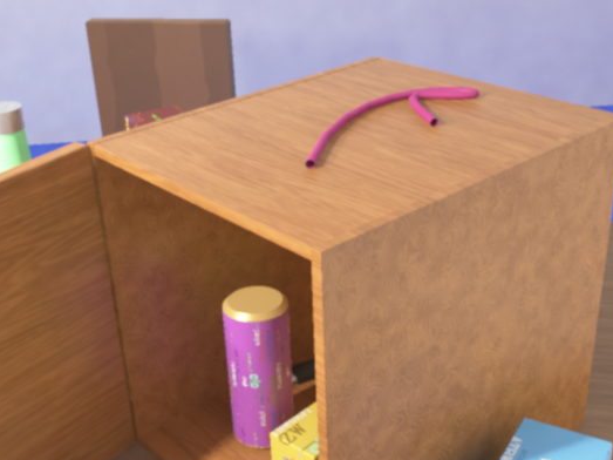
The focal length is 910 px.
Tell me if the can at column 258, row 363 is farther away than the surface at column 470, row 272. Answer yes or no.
yes

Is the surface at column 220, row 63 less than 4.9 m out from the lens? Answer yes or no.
yes

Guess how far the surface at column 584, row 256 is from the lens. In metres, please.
0.706 m

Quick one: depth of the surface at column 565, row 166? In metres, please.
0.646 m

